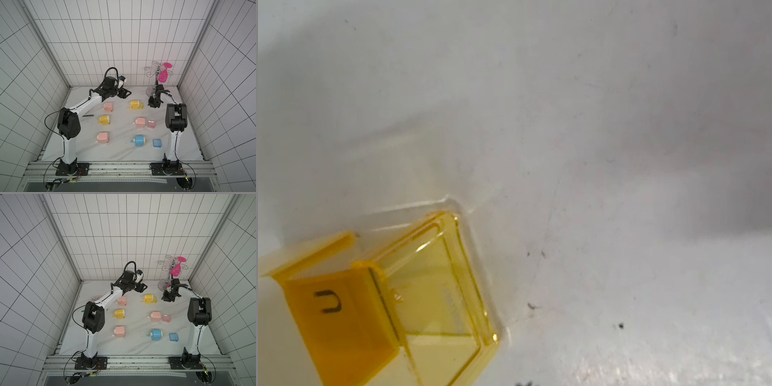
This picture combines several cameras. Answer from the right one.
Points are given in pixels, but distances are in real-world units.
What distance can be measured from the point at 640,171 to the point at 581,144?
0.017 metres

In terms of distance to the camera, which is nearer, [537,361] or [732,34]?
[732,34]

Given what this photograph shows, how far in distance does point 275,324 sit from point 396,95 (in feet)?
0.225

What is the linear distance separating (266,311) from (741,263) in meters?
0.129

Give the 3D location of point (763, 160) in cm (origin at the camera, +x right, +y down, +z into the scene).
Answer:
(5.5, -0.6, 9.9)

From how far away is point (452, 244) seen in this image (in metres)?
0.156

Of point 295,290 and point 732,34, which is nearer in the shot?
point 732,34

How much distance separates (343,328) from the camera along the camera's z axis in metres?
0.162

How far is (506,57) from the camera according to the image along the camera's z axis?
0.414ft

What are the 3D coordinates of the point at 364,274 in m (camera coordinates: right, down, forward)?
(-0.043, 0.022, 0.154)

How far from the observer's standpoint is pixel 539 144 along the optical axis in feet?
0.424

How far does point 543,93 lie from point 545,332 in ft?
0.225

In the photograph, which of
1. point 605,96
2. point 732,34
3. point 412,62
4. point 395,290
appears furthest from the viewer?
point 395,290

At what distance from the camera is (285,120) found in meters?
0.183

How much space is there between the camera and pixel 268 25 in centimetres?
17.2

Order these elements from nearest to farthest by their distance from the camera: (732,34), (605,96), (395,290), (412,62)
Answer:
(732,34) < (605,96) < (412,62) < (395,290)

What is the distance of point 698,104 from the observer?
0.338 feet

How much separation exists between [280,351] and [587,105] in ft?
0.348

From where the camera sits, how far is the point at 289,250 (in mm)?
196

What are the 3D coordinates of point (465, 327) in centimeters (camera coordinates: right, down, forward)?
(-1.4, 4.0, 16.4)

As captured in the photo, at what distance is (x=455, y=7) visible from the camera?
5.11 inches

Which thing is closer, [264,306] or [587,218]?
[587,218]
